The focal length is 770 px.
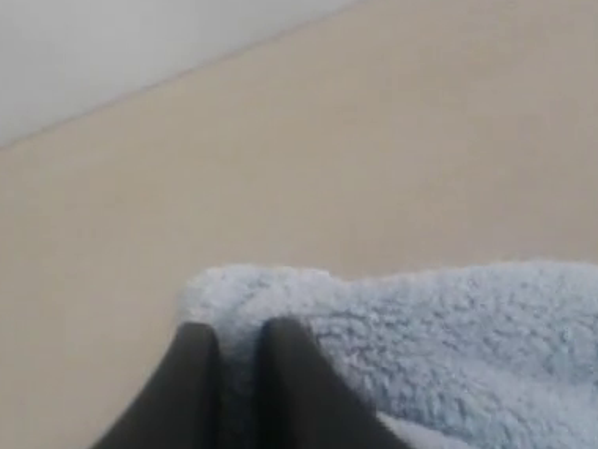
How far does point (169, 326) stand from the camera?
41.6 centimetres

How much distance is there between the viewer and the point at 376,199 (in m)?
0.45

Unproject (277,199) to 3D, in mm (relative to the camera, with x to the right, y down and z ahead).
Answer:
(-13, -15, 458)

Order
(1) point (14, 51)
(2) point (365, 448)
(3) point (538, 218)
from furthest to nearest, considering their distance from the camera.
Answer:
(1) point (14, 51) → (3) point (538, 218) → (2) point (365, 448)

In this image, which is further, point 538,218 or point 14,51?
point 14,51

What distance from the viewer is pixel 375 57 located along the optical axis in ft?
1.70

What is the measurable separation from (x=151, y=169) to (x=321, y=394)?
1.360ft

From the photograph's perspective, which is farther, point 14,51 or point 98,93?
point 98,93

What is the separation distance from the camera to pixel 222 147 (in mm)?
493

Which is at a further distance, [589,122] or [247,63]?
[247,63]

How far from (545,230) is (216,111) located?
0.22m

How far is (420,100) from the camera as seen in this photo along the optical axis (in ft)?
1.60

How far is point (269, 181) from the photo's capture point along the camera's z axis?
46.7 centimetres

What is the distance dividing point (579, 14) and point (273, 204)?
230mm

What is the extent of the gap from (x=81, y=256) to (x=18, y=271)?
1.56 inches

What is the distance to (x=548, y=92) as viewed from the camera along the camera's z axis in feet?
1.55

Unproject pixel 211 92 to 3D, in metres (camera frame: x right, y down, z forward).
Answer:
(-0.060, -0.091, 0.526)

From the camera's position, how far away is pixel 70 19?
474 mm

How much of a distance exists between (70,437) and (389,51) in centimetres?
31.2

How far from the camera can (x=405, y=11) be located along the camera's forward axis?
0.54 metres

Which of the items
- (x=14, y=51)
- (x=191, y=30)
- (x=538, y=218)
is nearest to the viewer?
(x=538, y=218)

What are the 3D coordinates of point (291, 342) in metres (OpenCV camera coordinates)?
(-0.001, 0.016, 0.107)

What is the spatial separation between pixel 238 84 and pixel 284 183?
0.10 metres
